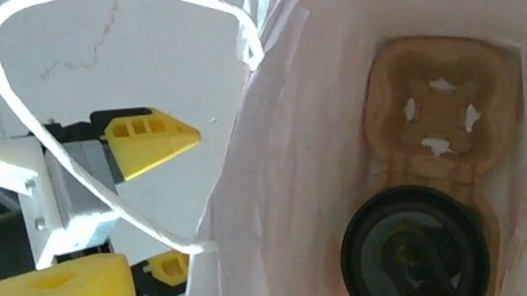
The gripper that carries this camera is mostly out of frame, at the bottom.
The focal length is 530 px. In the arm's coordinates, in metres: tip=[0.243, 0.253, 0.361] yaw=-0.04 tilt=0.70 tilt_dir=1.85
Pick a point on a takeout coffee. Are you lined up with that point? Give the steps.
Takeout coffee: pixel (417, 257)
Going straight down, the gripper lands at: (434, 224)
Offset right in the image ≈ -0.009 m
Offset up in the image ≈ -0.019 m
Image right, in the arm's axes = (cos(yaw), sin(yaw)) = (cos(-0.04), sin(-0.04)) = (0.999, -0.040)
Image up, in the arm's axes = (-sin(yaw), cos(yaw)) = (0.040, 0.999)
Move = offset right × image right + offset up × image up = -0.009 × (0.999, -0.040) + (-0.019) × (0.040, 0.999) = (-0.010, -0.019) m
New position = tip + move = (0.243, 0.253) + (-0.010, -0.019) = (0.233, 0.234) m
Distance to move = √((-0.010)² + (-0.019)²) = 0.021 m
Lined up (within 0.02 m)? 0.021 ≥ 0.02, so no
